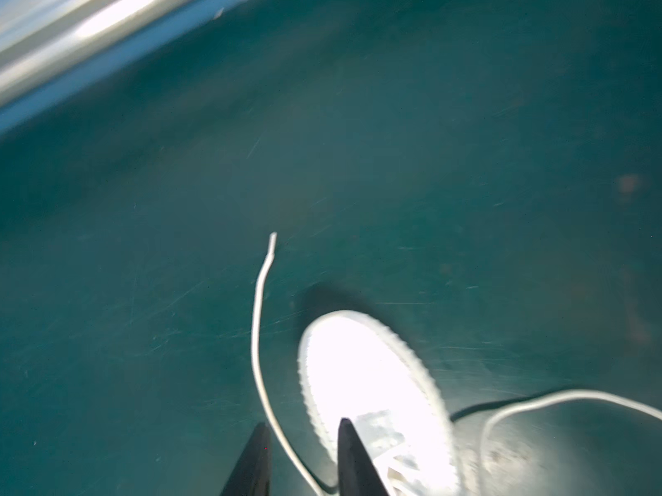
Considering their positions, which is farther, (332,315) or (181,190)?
(181,190)

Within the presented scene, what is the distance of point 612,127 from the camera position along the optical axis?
9.91 inches

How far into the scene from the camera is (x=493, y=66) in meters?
0.261

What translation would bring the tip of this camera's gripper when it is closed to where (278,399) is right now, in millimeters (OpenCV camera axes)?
(-34, 62, 134)

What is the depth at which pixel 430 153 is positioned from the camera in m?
0.251

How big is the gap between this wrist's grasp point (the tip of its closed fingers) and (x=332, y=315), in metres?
0.117

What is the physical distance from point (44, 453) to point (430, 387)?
0.352m

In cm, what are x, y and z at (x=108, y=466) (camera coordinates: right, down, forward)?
(-20.2, 18.4, 21.6)

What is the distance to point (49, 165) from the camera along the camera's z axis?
0.256 metres

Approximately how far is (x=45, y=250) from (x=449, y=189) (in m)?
0.380

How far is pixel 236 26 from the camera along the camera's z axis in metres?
0.271

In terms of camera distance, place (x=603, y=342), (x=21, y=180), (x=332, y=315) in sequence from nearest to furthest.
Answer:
1. (x=332, y=315)
2. (x=603, y=342)
3. (x=21, y=180)

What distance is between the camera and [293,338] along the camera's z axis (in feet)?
0.755

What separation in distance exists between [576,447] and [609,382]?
2.02 inches

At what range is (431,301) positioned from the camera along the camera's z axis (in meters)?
0.234

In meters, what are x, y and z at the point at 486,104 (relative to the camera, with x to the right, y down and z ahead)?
(0.126, -0.109, 0.256)

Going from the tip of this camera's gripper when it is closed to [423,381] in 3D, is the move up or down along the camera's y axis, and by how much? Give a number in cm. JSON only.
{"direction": "down", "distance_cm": 3.5}

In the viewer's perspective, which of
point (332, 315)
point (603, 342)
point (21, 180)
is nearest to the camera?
point (332, 315)

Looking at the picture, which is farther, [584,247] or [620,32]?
[620,32]

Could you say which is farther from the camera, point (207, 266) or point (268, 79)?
point (268, 79)

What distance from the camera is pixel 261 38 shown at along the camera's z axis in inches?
10.59

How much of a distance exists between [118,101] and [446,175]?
1.035ft

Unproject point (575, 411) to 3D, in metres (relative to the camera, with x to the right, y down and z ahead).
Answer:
(0.182, 0.115, 0.221)

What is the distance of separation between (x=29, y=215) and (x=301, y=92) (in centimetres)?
29.2

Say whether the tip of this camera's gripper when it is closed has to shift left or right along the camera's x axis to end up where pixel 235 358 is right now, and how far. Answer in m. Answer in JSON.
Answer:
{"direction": "left", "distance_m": 0.073}

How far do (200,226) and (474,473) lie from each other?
0.295 m

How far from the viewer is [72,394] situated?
0.738 feet
